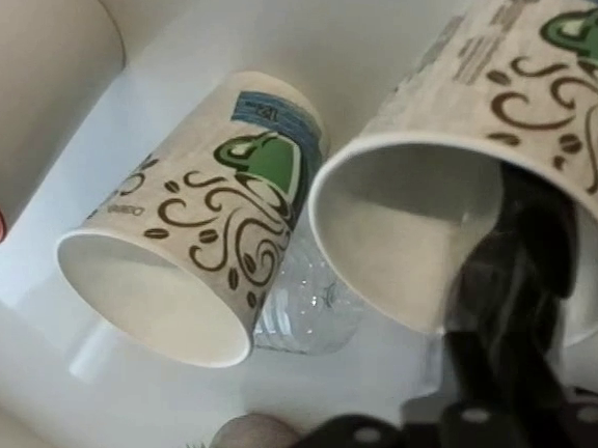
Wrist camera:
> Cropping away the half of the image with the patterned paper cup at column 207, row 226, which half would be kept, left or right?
right
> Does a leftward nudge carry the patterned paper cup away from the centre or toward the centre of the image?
away from the centre
